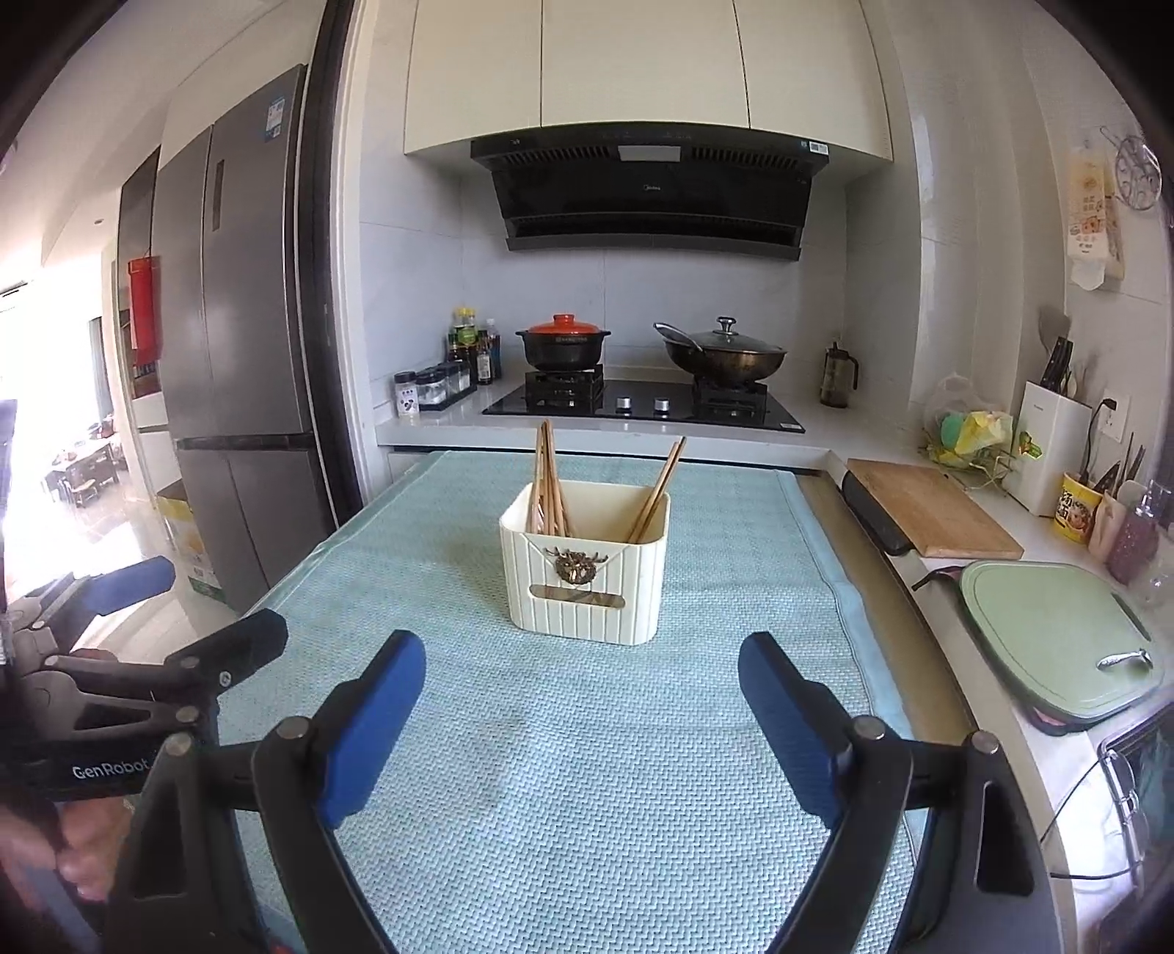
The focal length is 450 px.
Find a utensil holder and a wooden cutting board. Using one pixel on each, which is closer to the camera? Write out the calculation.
Utensil holder: at (593, 584), depth ~ 42.9 cm
Wooden cutting board: at (923, 501), depth ~ 56.6 cm
Compare the depths: 42.9 < 56.6
Closer: utensil holder
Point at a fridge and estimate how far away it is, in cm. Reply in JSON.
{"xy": [242, 425], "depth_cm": 103.0}
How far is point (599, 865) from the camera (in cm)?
24.5
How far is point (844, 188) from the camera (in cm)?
98.0
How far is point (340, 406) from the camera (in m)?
0.93
